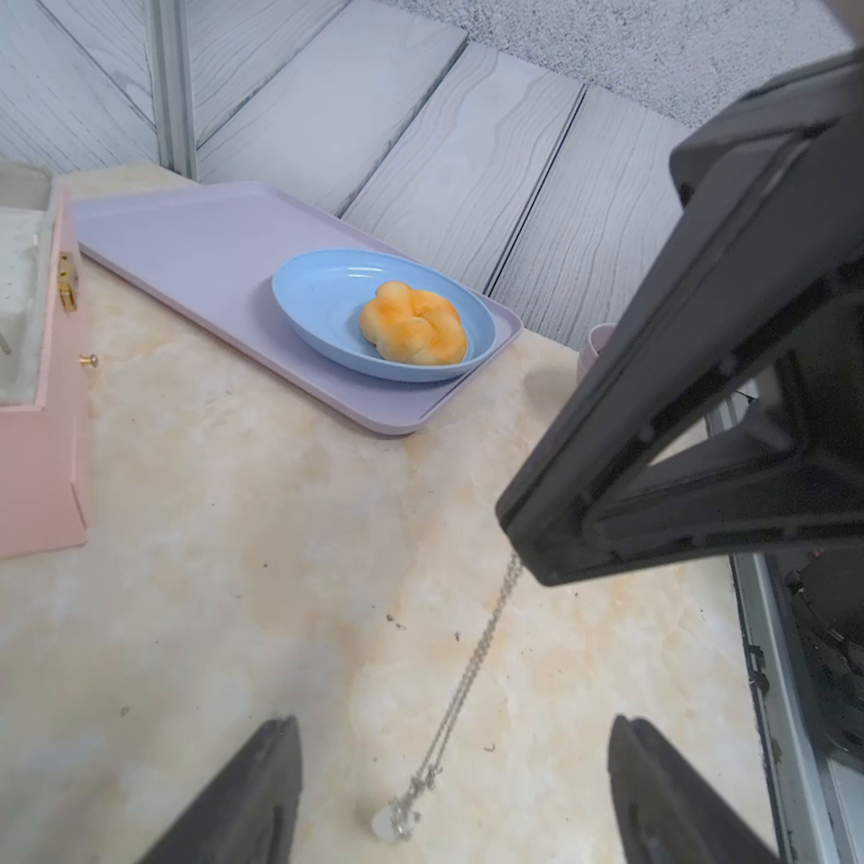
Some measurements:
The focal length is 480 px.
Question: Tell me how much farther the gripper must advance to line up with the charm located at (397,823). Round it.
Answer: 4 cm or so.

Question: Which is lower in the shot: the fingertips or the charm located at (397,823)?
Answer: In the shot, the charm located at (397,823) appears lower than the fingertips.

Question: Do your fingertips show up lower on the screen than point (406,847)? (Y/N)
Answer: N.

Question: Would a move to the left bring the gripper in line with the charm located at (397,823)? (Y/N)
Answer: Y.

